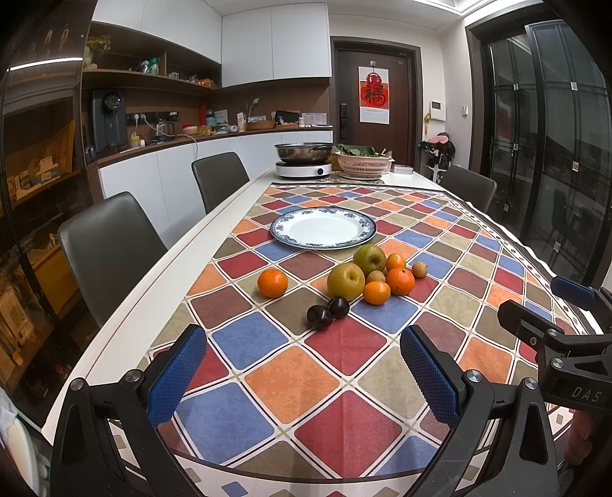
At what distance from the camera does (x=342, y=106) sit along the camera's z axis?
2086 mm

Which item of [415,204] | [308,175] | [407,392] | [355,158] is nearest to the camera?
[407,392]

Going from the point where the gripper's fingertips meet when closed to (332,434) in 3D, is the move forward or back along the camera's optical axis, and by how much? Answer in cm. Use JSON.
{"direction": "forward", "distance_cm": 2.3}

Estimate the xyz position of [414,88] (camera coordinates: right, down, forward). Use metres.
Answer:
(1.183, -1.820, 1.794)

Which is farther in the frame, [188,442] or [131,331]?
[131,331]

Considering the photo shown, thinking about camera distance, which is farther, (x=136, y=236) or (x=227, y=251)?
(x=136, y=236)

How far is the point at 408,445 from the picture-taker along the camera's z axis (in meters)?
0.134

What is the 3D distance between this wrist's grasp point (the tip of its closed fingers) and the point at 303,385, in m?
0.106

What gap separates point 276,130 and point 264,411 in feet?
7.077

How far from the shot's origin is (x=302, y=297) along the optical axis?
0.310 meters

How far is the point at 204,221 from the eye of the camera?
1.881 feet

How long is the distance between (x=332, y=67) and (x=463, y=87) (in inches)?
48.78

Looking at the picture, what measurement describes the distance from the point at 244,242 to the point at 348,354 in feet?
1.026

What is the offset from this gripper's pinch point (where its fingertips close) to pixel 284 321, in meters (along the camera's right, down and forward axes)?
(-0.022, 0.038, 0.140)

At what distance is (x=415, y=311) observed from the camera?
0.274m

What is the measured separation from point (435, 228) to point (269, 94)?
2203 millimetres

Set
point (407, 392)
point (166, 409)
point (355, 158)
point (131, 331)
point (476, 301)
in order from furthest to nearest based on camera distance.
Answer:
point (355, 158) > point (476, 301) > point (131, 331) > point (407, 392) > point (166, 409)

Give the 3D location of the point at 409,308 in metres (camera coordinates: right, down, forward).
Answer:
(0.138, 0.063, 0.278)

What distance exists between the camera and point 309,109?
1.971 meters

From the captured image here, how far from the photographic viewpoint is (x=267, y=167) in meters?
2.049

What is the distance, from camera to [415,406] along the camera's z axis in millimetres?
165

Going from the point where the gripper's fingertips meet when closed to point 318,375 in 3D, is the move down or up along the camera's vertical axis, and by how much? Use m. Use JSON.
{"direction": "down", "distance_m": 0.076}

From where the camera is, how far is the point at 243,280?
1.139 ft

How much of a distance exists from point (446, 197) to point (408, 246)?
53.1 cm

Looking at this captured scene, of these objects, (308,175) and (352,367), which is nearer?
(352,367)

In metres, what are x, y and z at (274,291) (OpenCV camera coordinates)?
(-0.036, 0.039, 0.294)

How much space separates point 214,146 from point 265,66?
935mm
